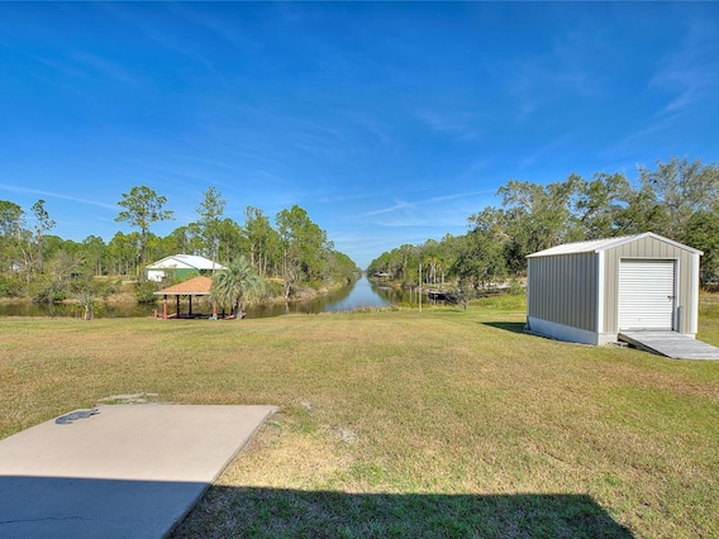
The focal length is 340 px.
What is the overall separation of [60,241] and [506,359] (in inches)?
2547

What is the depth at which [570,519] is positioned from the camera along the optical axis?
208 cm

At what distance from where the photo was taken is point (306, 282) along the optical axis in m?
50.2

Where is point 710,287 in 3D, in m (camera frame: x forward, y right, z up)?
(26.90, 27.86, -1.48)

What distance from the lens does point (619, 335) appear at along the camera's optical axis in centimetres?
768

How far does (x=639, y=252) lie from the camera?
7.79 meters

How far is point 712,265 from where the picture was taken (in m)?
23.8

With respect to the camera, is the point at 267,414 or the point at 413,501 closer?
the point at 413,501

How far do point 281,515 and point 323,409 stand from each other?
5.88 ft

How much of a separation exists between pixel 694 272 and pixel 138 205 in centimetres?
4055

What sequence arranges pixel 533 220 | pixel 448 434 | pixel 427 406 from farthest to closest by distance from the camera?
pixel 533 220 > pixel 427 406 > pixel 448 434

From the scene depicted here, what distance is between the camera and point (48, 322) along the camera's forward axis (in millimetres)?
12820

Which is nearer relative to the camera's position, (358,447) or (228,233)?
(358,447)

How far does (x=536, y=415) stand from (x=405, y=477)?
6.50 ft

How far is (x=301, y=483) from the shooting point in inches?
95.5

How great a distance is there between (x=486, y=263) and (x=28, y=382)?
3320 cm

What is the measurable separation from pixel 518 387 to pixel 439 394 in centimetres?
118

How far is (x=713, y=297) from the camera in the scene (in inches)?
764

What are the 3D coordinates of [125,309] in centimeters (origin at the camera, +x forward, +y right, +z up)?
(2739, -1900, -327)

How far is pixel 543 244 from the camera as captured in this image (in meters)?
31.9

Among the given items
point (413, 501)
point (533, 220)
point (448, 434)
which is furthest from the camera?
point (533, 220)

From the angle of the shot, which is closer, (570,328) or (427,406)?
(427,406)

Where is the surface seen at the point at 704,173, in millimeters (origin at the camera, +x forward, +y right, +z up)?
(27114, 27568, 7616)
